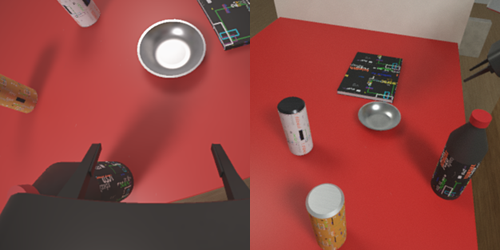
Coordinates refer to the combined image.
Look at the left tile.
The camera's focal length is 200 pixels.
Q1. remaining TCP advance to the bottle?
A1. Looks like 0.045 meters.

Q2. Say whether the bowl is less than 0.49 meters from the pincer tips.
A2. yes

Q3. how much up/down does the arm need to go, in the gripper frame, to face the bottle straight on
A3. 0.088 meters down.

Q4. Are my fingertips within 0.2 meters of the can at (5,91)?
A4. no

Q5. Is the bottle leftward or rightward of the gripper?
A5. I'm going with left.

